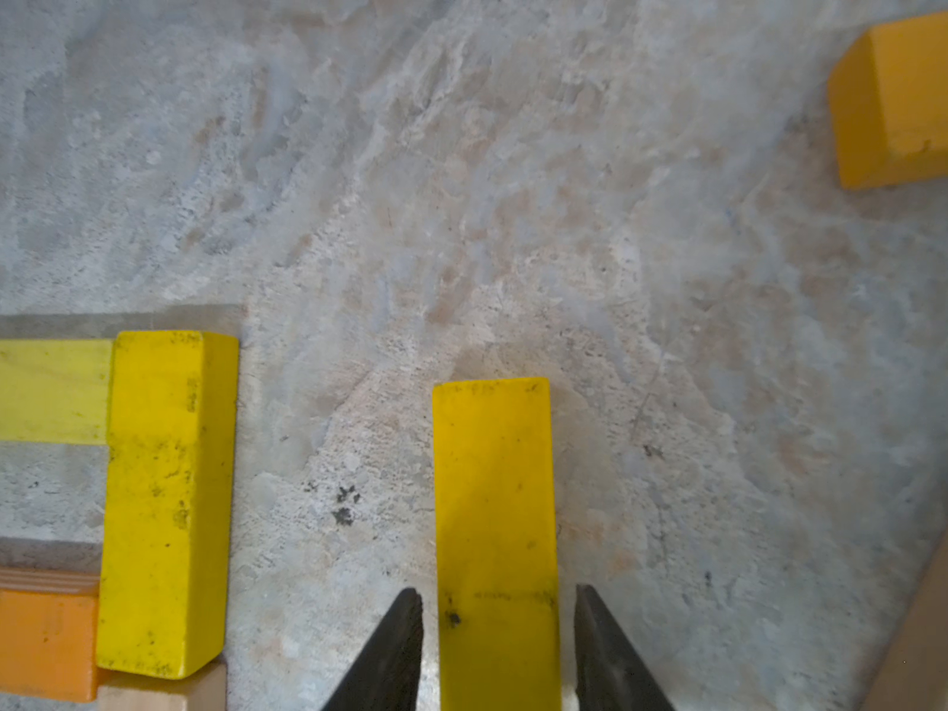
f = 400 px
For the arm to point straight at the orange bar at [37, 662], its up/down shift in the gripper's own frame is 3.7 cm down.
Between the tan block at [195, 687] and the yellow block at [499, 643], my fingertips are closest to the yellow block.
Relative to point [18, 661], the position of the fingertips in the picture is higher.
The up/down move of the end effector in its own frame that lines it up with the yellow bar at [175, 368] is 3.8 cm up.
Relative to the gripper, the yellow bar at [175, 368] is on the left.
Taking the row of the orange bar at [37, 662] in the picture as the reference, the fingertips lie above it.
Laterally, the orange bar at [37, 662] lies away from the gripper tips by 13.8 cm to the left.
